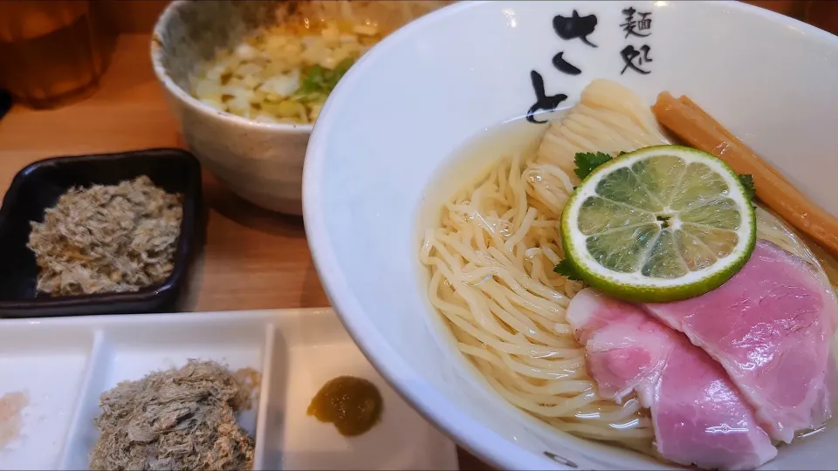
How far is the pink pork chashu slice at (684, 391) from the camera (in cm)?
17.5
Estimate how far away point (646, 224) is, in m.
0.190
